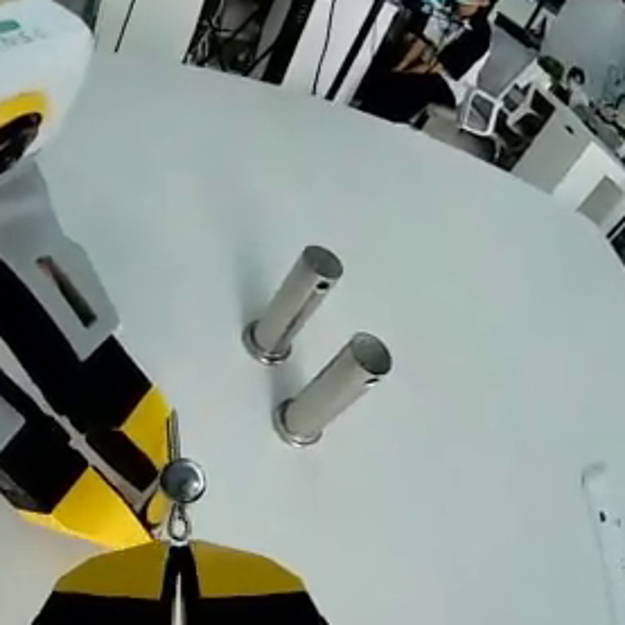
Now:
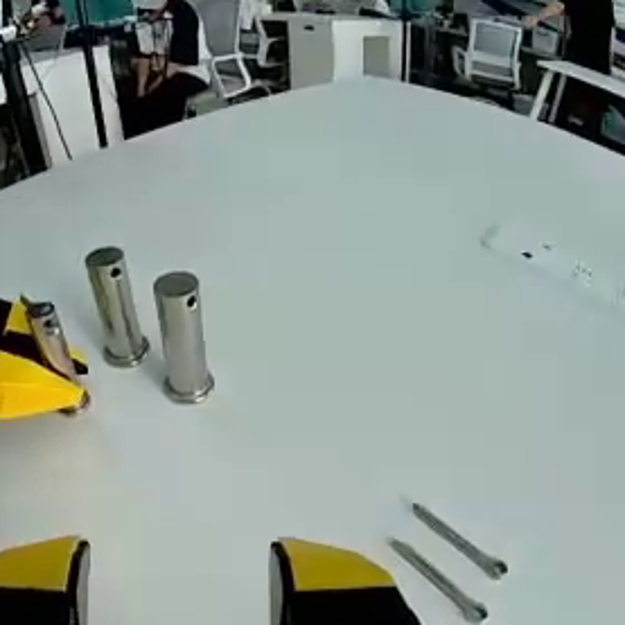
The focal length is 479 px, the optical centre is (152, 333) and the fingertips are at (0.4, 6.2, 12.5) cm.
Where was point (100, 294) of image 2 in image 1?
[291, 291]
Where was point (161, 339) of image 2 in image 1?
[315, 375]
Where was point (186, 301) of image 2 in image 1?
[368, 377]
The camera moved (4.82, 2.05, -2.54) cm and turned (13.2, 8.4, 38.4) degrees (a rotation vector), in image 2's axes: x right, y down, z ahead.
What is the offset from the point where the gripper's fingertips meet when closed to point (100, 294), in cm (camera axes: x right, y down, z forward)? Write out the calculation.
Same point in image 1: (291, 291)
Lens distortion: small
Without the rotation = (291, 291) rotated by (-13.2, -8.4, -38.4) degrees = (202, 341)
Shift in x = 202 - 100 = 102 px
Pixels from centre = 202 - 152 = 50 px
Depth = (focal length * move right - pixels from centre * move ahead) / shift = (479 * 4.82 - 50 * (-2.54)) / 102 = (2308.78 - (-127)) / 102 = 2435.78 / 102 = 23.9 cm
Right of the camera = (x - centre x) * depth / focal length = (100 - 152) * 23.9 / 479 = -2.6 cm
Down from the camera = (y - centre y) * depth / focal length = (294 - 333) * 23.9 / 479 = -1.9 cm
Offset = (right, down, depth) - fingertips = (-2.6, -1.9, 23.9) - (0.4, 6.2, 12.5) = (-3.0, -8.1, 11.4) cm
If I closed now, would that point be between the fingertips? no
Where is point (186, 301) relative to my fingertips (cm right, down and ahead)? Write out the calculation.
Same point in image 1: (368, 377)
Lens distortion: too large to triangulate
Depth ~ 19.9 cm
Right of the camera = (x - centre x) * depth / focal length = (186 - 152) * 19.9 / 479 = 1.4 cm
Down from the camera = (y - centre y) * depth / focal length = (301 - 333) * 19.9 / 479 = -1.3 cm
Offset = (right, down, depth) - fingertips = (1.4, -1.3, 19.9) - (0.4, 6.2, 12.5) = (1.0, -7.5, 7.4) cm
If I closed now, would that point be between the fingertips? no
